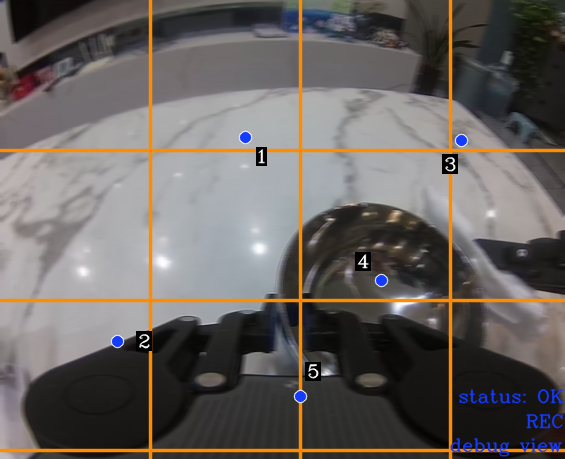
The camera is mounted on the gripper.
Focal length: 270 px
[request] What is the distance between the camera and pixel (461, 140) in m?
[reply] About 0.373 meters.
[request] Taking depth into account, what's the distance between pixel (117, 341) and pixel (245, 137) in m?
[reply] About 0.263 meters.
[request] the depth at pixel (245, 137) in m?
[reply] About 0.324 meters.
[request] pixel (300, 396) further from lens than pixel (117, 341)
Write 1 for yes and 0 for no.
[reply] 0
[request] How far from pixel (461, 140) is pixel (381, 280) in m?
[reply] About 0.351 meters.
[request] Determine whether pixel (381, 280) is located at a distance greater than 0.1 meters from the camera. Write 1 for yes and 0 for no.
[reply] 1
